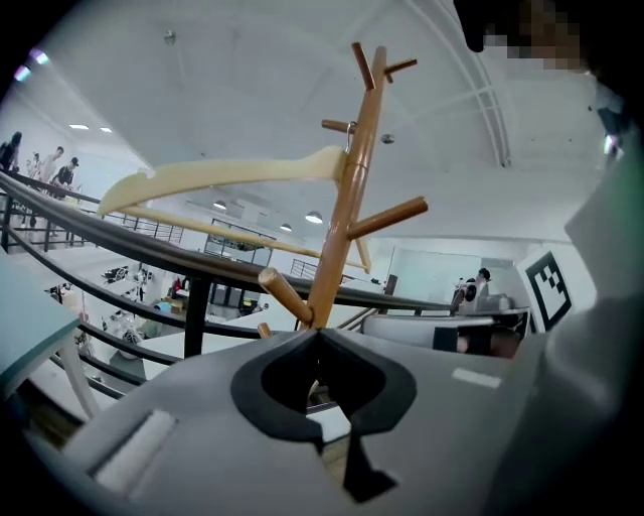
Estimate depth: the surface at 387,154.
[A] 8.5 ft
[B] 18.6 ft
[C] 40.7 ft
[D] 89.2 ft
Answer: A
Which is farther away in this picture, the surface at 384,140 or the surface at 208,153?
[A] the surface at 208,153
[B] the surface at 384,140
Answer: A
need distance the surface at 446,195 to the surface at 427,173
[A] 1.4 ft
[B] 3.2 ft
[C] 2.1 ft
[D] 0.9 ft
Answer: C
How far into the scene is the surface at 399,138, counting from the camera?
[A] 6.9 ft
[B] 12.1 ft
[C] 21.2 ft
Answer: A
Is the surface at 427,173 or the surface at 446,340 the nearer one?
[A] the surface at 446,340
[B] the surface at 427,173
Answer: A
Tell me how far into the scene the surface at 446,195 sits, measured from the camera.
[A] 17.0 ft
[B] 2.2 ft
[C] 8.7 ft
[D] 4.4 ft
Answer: C
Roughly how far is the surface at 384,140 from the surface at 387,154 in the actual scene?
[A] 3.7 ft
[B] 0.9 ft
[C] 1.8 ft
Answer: A
